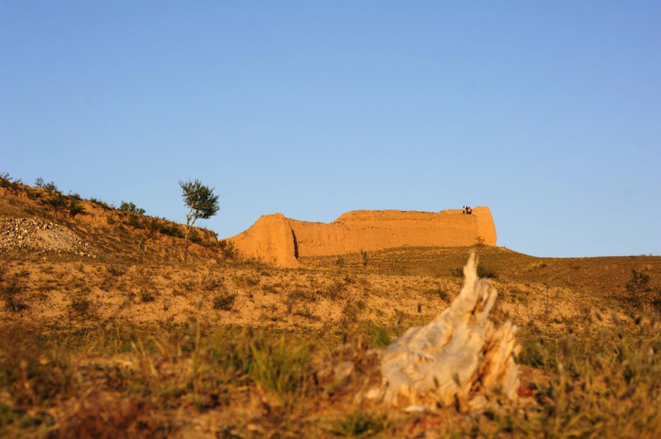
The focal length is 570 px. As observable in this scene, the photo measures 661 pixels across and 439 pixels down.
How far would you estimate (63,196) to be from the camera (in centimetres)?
4288

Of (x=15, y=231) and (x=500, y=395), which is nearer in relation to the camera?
(x=500, y=395)

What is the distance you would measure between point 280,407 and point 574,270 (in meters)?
48.0

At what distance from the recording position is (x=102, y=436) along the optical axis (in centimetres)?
441

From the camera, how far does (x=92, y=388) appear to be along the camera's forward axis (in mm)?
5219

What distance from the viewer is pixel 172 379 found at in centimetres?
559

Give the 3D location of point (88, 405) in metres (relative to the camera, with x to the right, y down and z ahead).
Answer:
(-2.06, 1.58, 4.87)

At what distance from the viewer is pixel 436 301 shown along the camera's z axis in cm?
2636

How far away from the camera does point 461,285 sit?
2897cm

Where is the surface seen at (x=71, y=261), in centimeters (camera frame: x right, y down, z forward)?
(-1149, 185, 2545)

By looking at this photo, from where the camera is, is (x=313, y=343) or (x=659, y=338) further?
(x=659, y=338)

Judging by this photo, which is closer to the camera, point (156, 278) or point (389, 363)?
point (389, 363)

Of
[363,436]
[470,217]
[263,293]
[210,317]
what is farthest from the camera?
[470,217]

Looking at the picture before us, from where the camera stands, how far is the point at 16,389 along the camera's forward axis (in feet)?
16.9

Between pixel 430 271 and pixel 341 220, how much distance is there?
18740mm

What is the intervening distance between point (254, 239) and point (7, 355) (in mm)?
50694

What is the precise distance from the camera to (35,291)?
71.2 ft

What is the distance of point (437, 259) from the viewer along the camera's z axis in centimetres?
5859

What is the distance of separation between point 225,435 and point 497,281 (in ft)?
88.4

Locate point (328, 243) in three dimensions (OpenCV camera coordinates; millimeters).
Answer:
(-216, 2471, 57812)

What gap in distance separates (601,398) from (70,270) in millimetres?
22889

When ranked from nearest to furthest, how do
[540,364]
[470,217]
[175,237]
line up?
[540,364] → [175,237] → [470,217]

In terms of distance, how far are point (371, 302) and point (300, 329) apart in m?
5.57
